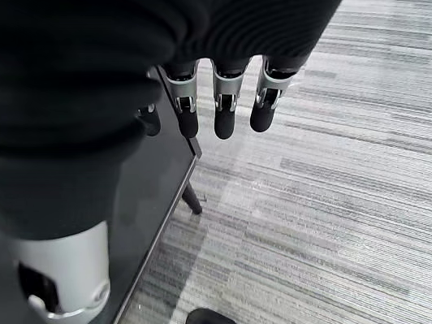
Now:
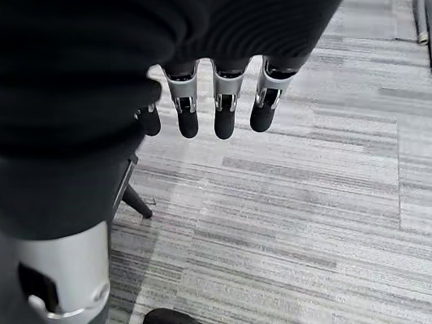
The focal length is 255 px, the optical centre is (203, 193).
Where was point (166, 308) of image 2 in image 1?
[209, 309]
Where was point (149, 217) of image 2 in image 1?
[199, 213]
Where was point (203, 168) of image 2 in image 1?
[258, 168]
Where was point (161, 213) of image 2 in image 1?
[210, 211]
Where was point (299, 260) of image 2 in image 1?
[364, 281]
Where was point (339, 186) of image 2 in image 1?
[418, 202]
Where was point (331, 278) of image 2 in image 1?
[402, 306]
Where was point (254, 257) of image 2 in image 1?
[311, 271]
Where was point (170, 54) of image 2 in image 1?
on the gripper
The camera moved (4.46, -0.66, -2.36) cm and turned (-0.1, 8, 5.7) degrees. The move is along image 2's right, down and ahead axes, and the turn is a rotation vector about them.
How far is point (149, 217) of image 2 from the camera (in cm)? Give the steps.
Same point in image 1: (199, 213)
Lens distortion: small
With the camera's turn undone = (199, 213) rotated by (0.1, -8, -5.7) degrees = (165, 215)
Disparity in x = 165 − 149 = 16 px
Pixels from centre = 165 − 203 = -38 px
Depth = (focal length × move right − pixels from centre × move ahead) / disparity = (255 × 4.46 − (-38) × (-2.36)) / 16 = (1137.3 − 89.68) / 16 = 1047.62 / 16 = 65.5 cm
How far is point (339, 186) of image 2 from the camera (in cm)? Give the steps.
Same point in image 1: (418, 202)
Lens distortion: small
With the camera's turn undone = (418, 202) rotated by (0.1, -8, -5.7) degrees = (363, 183)
Disparity in x = 363 − 339 = 24 px
Pixels from centre = 363 − 203 = 160 px
Depth = (focal length × move right − pixels from centre × move ahead) / disparity = (255 × 4.46 − 160 × (-2.36)) / 24 = (1137.3 − (-377.6)) / 24 = 1514.9 / 24 = 63.1 cm
